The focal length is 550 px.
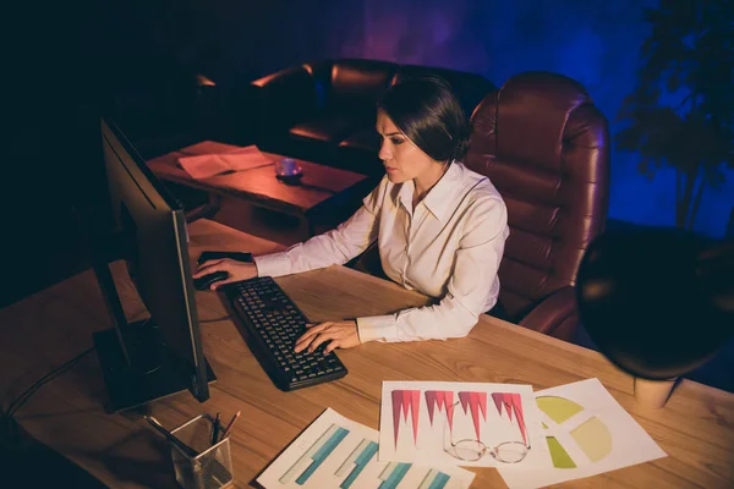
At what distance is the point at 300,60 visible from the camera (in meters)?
4.97

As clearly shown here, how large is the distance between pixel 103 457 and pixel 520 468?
720mm

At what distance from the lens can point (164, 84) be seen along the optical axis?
416 centimetres

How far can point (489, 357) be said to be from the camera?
1.20 m

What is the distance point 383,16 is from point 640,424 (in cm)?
400

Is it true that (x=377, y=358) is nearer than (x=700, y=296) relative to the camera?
No

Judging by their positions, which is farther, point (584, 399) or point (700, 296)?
point (584, 399)

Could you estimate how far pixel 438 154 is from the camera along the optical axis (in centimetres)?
146

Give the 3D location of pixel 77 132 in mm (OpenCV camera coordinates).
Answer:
(-2034, -787, 3891)

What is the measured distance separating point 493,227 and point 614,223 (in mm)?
2757

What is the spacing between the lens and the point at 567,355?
120cm

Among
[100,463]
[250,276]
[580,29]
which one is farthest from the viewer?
[580,29]

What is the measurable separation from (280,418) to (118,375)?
13.9 inches

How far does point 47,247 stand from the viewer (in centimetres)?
306

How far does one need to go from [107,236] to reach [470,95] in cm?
303

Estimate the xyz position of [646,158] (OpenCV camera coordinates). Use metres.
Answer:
(1.75, -0.54, 3.47)

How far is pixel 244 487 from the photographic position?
2.97 feet

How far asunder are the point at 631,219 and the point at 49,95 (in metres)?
4.20

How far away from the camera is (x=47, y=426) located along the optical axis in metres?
1.02

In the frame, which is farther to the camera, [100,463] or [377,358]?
[377,358]

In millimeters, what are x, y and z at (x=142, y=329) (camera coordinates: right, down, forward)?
(-504, 191, 1243)

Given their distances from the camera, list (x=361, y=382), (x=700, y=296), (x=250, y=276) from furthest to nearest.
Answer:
(x=250, y=276) > (x=361, y=382) > (x=700, y=296)

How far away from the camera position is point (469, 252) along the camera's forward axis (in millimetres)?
1350
